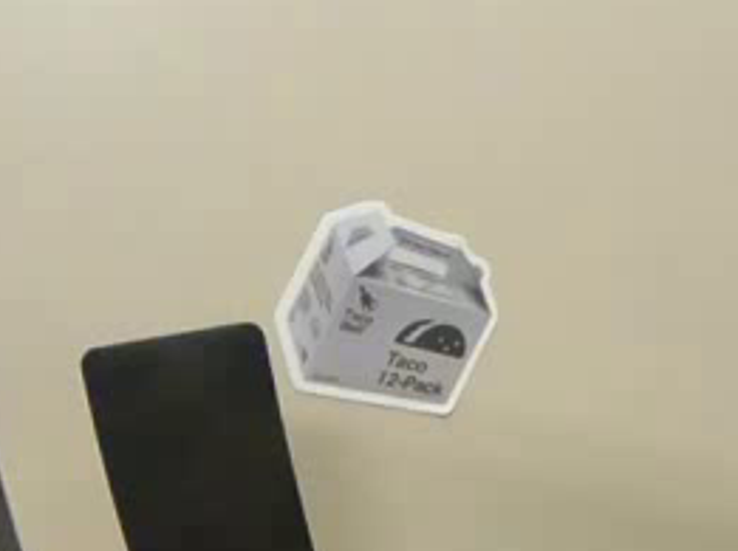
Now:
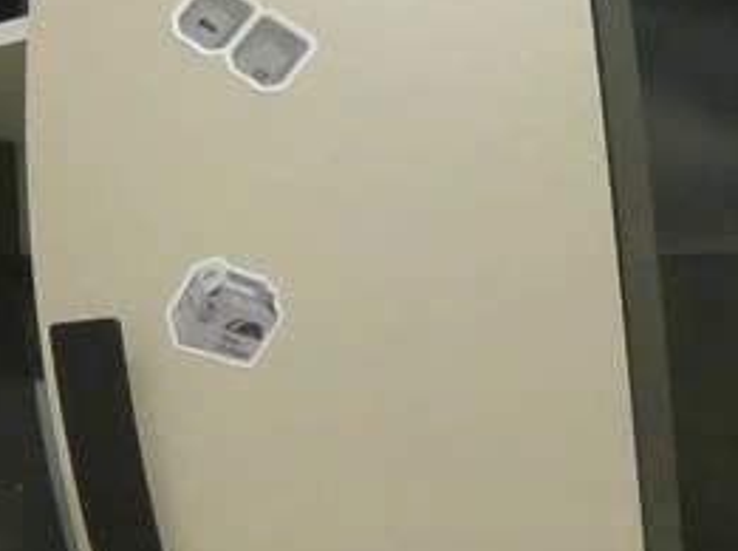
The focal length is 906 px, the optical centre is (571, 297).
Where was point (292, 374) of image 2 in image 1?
[499, 363]
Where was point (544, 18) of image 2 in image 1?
out of view
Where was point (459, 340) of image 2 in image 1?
[690, 314]
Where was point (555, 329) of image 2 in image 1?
out of view
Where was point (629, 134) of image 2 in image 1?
out of view
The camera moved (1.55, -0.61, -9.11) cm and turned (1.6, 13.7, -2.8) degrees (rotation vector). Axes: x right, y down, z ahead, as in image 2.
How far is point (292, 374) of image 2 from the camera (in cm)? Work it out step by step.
In image 1: (499, 363)
Lens distortion: too large to triangulate
Depth ≈ 38.2 cm
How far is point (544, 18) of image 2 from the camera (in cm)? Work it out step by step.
In image 1: out of view, so can't triangulate
Depth ≈ 38.6 cm
